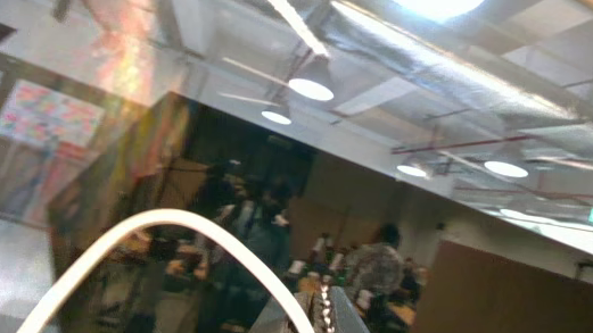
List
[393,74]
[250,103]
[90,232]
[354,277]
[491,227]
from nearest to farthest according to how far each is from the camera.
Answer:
1. [90,232]
2. [354,277]
3. [491,227]
4. [250,103]
5. [393,74]

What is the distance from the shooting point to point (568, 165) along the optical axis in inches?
96.92

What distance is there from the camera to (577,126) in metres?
2.22

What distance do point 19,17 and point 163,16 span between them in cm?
61.9

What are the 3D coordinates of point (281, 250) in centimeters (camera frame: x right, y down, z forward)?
(-2.5, 14.3, 62.3)

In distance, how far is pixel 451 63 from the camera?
2.06 metres

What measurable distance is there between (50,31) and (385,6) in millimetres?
1621

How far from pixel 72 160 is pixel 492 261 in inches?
70.31

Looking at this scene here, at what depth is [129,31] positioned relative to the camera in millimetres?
1855

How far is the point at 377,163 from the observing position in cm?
222.9

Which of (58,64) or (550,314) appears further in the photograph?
(58,64)

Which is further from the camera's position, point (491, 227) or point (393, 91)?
point (393, 91)

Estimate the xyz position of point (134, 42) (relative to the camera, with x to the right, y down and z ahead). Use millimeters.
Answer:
(-794, -609, 1859)

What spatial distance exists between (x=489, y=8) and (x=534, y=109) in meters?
0.79

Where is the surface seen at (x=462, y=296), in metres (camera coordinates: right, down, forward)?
(0.317, 0.247, 0.682)

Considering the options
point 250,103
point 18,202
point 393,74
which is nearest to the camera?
point 18,202

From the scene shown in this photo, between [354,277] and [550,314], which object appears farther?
[550,314]

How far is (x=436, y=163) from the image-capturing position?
2.33 m

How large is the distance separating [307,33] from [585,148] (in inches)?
78.97

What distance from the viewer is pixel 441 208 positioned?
26.77 inches

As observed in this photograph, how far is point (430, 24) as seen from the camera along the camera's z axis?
75.63 inches

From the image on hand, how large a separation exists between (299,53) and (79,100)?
3.776 feet

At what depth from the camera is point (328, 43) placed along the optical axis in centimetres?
216.6
